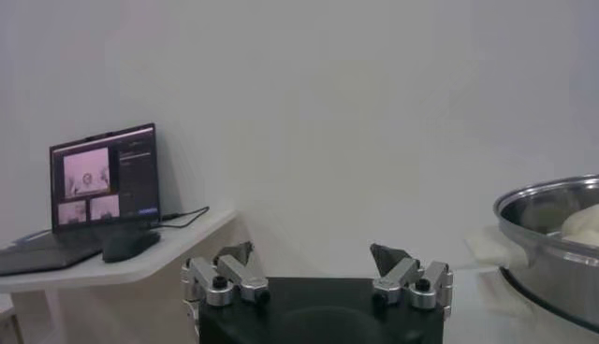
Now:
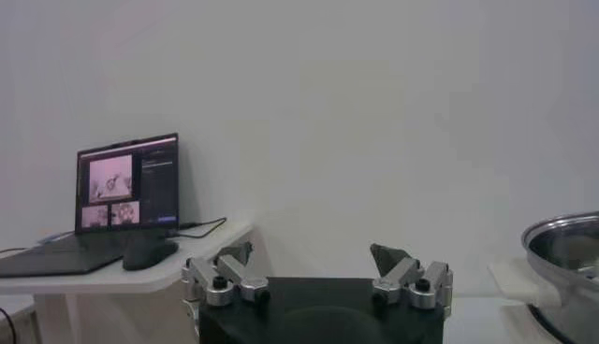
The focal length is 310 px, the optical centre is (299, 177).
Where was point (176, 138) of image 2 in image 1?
[153, 128]
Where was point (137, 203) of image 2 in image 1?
[116, 196]
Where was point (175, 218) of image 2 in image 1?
[156, 209]
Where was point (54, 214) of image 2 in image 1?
[29, 213]
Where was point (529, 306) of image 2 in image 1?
[500, 268]
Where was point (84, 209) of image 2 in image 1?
[61, 206]
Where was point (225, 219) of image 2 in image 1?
[207, 208]
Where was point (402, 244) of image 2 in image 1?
[384, 223]
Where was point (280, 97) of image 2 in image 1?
[257, 82]
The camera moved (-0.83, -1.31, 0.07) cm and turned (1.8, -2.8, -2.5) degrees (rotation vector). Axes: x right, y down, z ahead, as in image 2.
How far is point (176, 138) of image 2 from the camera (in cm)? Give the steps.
Same point in image 1: (153, 128)
Lens distortion: small
With the camera's turn undone = (153, 128) rotated by (-1.8, 2.8, 2.5) degrees = (174, 133)
Disparity in y = 133 - 138 = -5 px, too small to triangulate
Depth ~ 81.4 cm
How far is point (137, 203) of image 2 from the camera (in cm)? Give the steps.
Same point in image 1: (116, 196)
Lens distortion: small
With the camera's turn undone = (116, 196) rotated by (-1.8, 2.8, 2.5) degrees = (135, 198)
Disparity in y = 198 - 203 = -5 px, too small to triangulate
Depth ~ 82.3 cm
